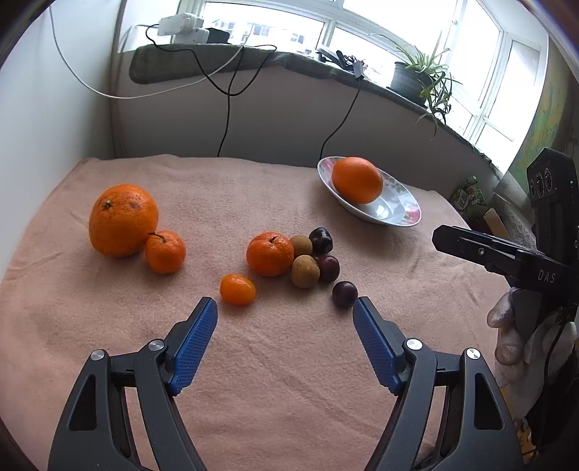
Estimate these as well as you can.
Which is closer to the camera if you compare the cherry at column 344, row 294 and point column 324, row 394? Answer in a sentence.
Point column 324, row 394 is in front.
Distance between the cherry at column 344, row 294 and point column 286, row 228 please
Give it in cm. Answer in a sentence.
That's roughly 10.2 cm.
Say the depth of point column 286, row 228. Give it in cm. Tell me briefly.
Depth: 24.8 cm.
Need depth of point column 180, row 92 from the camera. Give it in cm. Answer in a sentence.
Its depth is about 33.3 cm.
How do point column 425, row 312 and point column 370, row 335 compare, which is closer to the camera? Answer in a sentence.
The nearer one is point column 370, row 335.
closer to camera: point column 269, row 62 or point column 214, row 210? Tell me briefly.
Going with point column 214, row 210.
